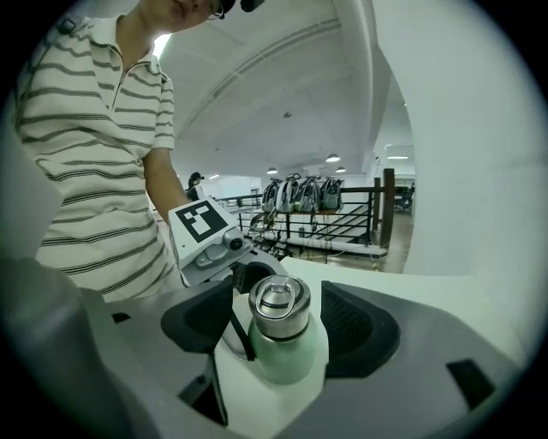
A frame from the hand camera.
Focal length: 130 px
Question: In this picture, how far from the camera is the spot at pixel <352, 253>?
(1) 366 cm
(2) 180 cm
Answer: 2

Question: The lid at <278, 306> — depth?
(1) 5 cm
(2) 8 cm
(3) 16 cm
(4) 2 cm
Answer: 2

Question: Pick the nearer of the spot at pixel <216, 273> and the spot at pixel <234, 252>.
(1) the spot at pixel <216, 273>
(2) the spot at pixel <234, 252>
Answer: 1

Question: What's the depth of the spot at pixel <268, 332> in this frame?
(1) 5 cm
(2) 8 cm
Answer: 2

